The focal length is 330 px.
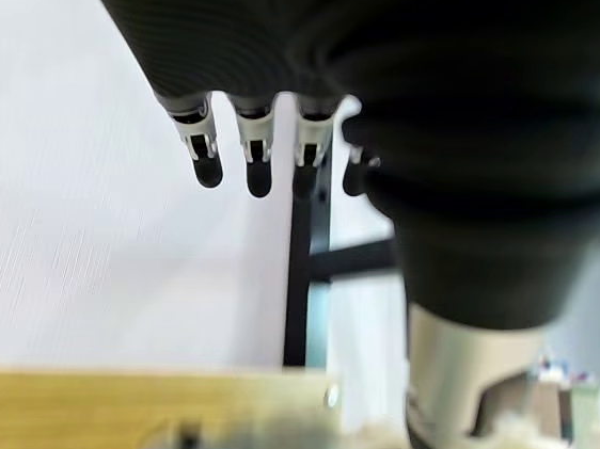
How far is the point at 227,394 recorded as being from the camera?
117 mm

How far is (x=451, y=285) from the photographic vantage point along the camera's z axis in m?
0.060

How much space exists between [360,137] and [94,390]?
9.9 cm

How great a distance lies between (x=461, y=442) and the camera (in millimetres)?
78

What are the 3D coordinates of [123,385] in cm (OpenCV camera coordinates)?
(-5.3, 4.8, 9.8)

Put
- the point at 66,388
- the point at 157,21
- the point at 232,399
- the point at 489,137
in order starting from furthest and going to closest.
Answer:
the point at 232,399 → the point at 66,388 → the point at 157,21 → the point at 489,137

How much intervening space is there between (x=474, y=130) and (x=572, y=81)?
11mm

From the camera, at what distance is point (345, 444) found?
5.06 inches

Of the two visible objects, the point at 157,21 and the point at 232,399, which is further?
the point at 232,399

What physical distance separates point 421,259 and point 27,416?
102 mm

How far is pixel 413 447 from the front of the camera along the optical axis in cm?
9.0

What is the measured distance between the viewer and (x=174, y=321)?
6.49 inches

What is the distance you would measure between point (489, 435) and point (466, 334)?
32 mm

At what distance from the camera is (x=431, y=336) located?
0.226ft

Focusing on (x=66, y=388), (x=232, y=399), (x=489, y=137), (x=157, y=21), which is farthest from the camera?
(x=232, y=399)

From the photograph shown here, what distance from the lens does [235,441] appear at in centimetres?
10.9

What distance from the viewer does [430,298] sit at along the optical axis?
0.064 metres

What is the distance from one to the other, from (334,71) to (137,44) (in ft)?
0.148

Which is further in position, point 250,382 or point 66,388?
point 250,382

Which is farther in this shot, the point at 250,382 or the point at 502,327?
the point at 250,382

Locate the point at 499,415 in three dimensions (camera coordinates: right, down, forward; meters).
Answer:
(0.044, 0.043, 0.071)

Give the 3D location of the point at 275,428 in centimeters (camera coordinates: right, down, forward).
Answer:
(-0.9, 7.7, 12.1)

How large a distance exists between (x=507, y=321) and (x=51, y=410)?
111 millimetres
